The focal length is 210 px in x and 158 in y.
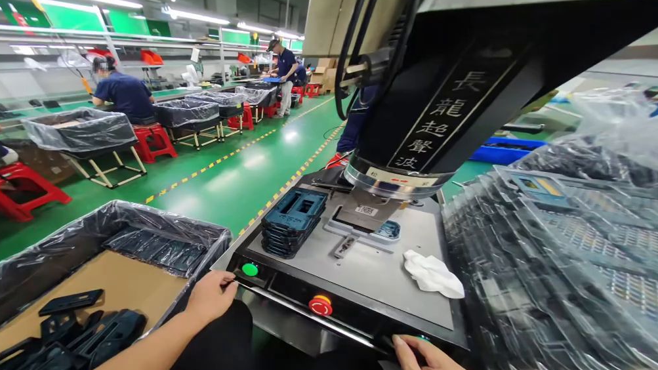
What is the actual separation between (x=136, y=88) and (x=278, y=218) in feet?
7.698

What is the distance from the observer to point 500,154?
1.272 meters

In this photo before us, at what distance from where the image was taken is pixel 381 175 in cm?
35.9

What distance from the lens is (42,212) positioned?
100.9 cm

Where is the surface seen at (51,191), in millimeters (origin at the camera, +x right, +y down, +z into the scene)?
(-2146, 50, 985)

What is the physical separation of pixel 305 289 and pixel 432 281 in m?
0.226

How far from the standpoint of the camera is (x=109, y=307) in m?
0.391

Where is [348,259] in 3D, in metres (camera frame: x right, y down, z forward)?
(0.038, 0.207, 0.464)

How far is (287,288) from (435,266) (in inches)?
11.73

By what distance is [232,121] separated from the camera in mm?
3125

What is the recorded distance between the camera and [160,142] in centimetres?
193.1

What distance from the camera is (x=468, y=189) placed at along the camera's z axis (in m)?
0.692

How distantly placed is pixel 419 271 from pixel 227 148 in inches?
104.22

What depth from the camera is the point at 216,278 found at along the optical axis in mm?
346

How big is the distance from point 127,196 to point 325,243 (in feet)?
6.327

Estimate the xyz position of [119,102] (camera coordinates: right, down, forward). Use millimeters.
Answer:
(-1902, -1077, 1453)

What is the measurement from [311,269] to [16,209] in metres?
2.421

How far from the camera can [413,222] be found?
0.652 metres
